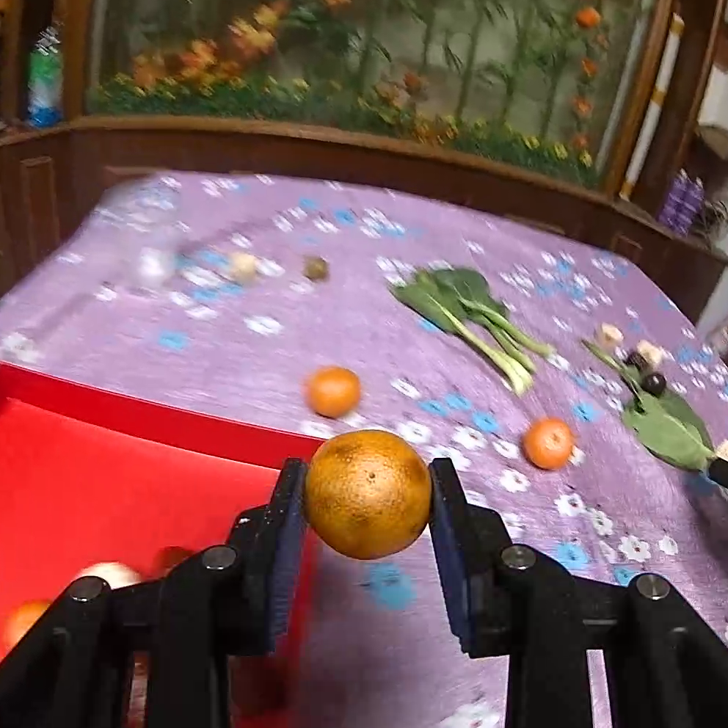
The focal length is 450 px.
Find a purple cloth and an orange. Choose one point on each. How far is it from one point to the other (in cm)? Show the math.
Purple cloth: at (400, 718), depth ≈ 15.4 cm
Orange: at (368, 486), depth ≈ 10.0 cm
Offset across the image ≈ 13.5 cm
Depth offset = 15.4 − 10.0 = 5.4 cm
Total distance = √(offset across the image² + depth offset²) = √(13.5² + 5.4²) = 14.5 cm
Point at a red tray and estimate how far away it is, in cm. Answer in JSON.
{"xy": [49, 479], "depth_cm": 20.8}
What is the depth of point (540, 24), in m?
1.06
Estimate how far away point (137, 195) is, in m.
0.53
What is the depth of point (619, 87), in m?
1.17
